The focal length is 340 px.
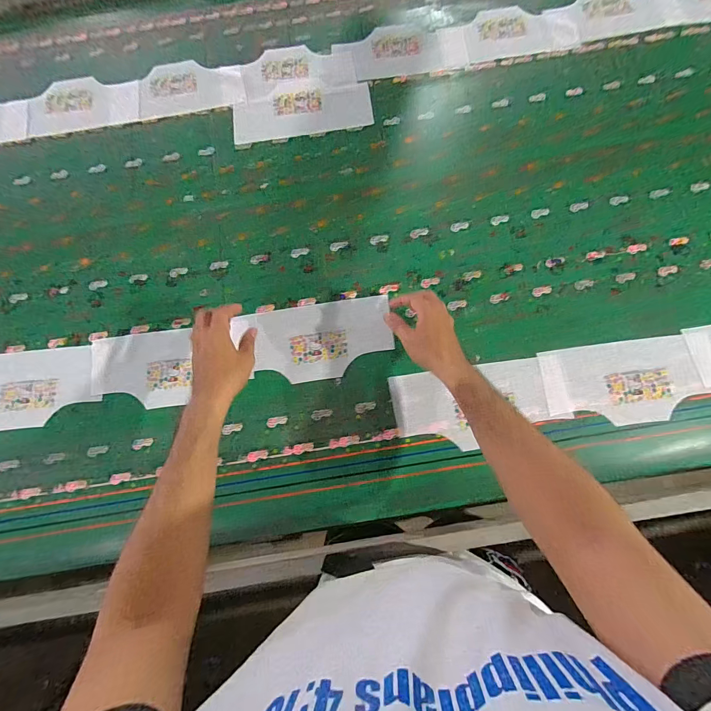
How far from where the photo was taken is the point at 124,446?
58.0 centimetres

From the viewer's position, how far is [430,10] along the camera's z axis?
2.554ft

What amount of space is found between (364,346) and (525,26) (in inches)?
32.46

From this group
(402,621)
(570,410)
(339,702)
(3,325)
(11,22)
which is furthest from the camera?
(11,22)

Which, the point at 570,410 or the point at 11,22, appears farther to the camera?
the point at 11,22

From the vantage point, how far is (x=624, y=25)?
29.70 inches

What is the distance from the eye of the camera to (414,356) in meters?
0.491

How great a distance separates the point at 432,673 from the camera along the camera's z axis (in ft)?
0.831

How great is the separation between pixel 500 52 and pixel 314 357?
0.784 m

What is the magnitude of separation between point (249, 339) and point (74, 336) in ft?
1.216

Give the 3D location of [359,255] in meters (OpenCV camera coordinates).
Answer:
(0.008, -0.188, 0.642)

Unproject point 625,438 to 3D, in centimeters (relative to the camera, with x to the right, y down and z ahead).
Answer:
(44.2, 13.6, 56.0)

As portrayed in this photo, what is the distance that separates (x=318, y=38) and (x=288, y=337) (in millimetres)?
703

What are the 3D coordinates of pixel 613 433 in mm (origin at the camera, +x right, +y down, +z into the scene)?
(424, 128, 562)

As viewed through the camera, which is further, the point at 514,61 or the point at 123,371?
the point at 514,61

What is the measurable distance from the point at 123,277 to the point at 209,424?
1.381ft

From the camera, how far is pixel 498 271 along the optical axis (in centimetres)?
62.5

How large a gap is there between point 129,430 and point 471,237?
70.2 centimetres

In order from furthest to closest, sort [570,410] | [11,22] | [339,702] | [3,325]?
[11,22], [3,325], [570,410], [339,702]

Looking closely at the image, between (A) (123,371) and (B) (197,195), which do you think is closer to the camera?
(A) (123,371)

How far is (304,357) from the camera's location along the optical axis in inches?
23.59

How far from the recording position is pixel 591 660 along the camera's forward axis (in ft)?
0.834

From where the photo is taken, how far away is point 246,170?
0.697m
